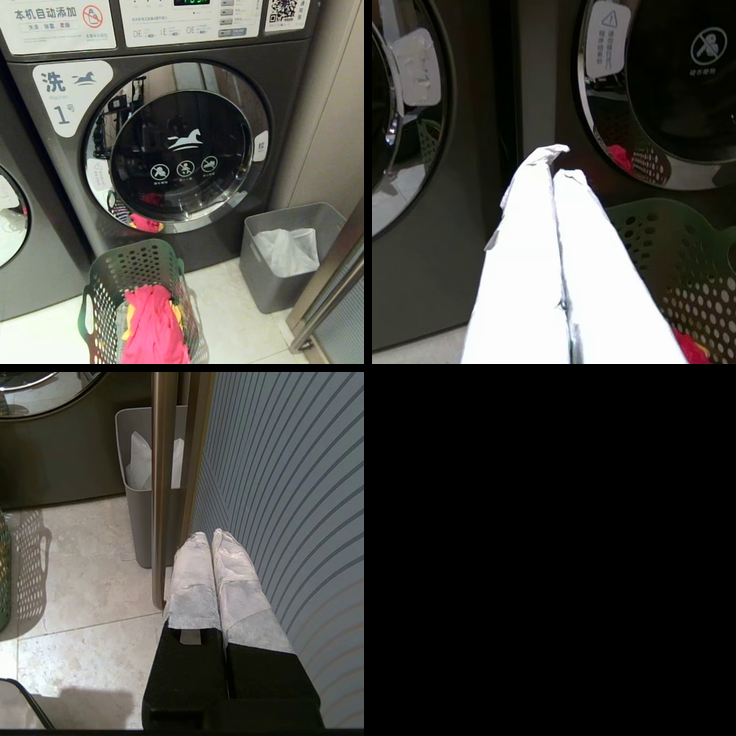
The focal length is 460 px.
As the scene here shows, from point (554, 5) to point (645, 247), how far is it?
1.553 feet

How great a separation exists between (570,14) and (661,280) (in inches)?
21.03

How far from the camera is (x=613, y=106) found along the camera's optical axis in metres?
0.677

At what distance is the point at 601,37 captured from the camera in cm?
60.7

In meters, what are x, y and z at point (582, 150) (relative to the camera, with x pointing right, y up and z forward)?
(0.041, 0.049, 0.724)

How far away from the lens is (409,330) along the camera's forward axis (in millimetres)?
865

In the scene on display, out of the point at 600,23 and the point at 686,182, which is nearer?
the point at 600,23

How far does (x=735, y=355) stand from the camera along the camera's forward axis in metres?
0.726

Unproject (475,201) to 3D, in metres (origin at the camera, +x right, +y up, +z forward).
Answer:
(-0.132, -0.031, 0.745)

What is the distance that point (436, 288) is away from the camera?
32.49 inches

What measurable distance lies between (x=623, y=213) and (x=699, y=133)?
176mm

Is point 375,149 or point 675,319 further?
point 675,319

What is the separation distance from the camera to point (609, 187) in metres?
0.787

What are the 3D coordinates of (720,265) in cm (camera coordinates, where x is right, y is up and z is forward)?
(25.7, -13.0, 73.7)

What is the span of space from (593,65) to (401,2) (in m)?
0.257

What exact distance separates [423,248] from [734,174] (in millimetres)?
555

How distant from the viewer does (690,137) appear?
771mm

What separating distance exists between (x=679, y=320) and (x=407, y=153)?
0.579 metres

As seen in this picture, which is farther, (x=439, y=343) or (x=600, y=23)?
(x=439, y=343)

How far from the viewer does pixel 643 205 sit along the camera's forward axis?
2.626 feet

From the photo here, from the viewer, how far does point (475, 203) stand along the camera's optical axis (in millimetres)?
749
